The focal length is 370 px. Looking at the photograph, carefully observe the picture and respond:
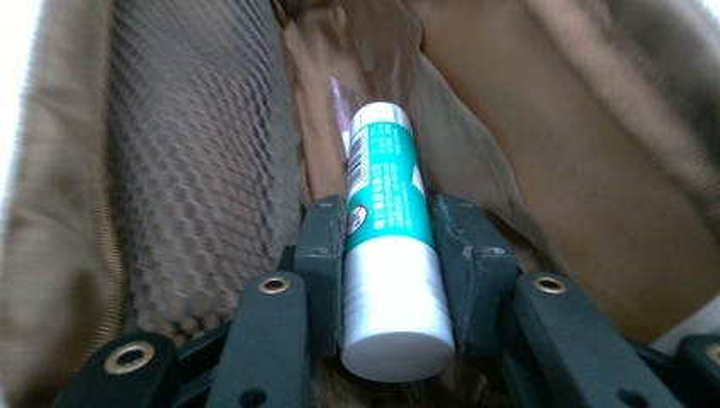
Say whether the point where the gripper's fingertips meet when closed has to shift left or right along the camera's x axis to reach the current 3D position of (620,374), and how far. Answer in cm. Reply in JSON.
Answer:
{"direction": "right", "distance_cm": 2.6}

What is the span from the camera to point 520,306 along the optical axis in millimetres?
65

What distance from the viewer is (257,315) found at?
0.198 ft

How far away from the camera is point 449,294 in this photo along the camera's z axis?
0.269 feet

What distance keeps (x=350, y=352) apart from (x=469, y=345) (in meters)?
0.025

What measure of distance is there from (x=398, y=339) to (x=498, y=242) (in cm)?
2.8

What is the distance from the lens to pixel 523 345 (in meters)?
0.067

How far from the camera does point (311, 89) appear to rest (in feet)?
0.633

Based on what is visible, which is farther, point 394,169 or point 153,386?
point 394,169

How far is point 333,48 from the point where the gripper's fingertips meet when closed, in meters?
0.130

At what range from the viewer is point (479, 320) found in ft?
0.241

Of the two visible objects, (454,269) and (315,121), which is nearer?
(454,269)

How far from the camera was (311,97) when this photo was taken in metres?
0.191

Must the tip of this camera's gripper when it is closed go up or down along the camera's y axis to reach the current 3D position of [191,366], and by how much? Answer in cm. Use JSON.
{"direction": "down", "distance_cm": 2.1}

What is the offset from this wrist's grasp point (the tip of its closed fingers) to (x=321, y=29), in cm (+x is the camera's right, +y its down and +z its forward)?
(-3.0, -10.3, 9.2)

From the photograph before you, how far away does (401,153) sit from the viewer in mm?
122

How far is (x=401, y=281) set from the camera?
7.9cm

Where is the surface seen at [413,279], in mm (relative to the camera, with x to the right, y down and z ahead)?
(12, 16, 80)

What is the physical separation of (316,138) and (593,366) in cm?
15.1

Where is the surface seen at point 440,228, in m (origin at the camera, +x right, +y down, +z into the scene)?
(0.020, 0.006, 0.090)

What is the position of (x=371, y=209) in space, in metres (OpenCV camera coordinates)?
(0.003, 0.002, 0.096)

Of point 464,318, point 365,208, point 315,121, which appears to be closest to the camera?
point 464,318

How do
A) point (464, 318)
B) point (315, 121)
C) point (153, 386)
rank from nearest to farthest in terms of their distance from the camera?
1. point (153, 386)
2. point (464, 318)
3. point (315, 121)

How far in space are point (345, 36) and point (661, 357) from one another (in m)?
0.188

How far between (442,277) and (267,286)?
0.132ft
